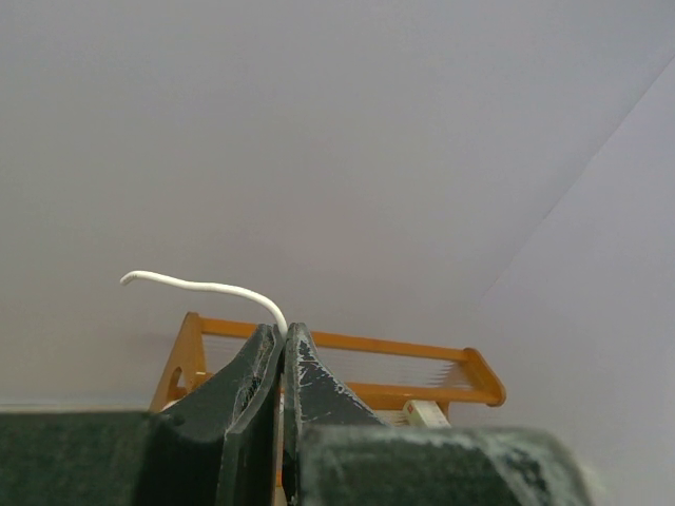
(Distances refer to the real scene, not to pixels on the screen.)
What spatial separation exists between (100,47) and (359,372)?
50.1 centimetres

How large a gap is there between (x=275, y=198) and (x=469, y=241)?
1.268 feet

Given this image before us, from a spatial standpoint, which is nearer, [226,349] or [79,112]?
[79,112]

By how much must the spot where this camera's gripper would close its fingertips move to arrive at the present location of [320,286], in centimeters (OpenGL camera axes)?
(-1.3, -2.8, -59.7)

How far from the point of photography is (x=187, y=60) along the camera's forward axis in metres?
0.462

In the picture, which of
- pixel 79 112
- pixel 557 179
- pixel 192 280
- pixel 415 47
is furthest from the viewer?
pixel 557 179

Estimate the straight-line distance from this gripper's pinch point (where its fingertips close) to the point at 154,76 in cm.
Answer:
41.3

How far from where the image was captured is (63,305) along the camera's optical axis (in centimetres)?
57.9

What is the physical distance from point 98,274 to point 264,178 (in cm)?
25.1

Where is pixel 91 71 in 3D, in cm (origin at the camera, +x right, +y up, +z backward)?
(-24.5, 18.1, -43.3)

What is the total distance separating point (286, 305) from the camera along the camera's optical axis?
74.1cm

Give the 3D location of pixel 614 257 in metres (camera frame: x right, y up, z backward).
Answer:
(0.457, -0.008, -0.777)

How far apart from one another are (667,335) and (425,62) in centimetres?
54.1

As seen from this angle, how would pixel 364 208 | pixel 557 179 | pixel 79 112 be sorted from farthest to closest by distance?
pixel 557 179 → pixel 364 208 → pixel 79 112

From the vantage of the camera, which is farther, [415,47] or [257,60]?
[415,47]

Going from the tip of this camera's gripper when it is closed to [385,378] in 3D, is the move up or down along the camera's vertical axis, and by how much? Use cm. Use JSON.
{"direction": "down", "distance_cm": 15.7}

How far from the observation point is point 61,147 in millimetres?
465

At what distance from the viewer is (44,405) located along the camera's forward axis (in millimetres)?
665

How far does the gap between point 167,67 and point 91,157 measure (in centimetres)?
13.1

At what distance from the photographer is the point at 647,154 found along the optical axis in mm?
761

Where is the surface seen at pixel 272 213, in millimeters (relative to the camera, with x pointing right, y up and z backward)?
(-90, 54, -620)

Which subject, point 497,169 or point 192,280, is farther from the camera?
point 497,169

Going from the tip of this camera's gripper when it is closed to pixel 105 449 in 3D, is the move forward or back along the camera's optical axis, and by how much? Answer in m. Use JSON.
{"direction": "back", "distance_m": 0.117}

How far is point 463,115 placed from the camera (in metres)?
0.643

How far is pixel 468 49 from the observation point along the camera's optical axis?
58.0 centimetres

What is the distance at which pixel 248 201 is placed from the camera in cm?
59.4

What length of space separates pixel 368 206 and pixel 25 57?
17.67 inches
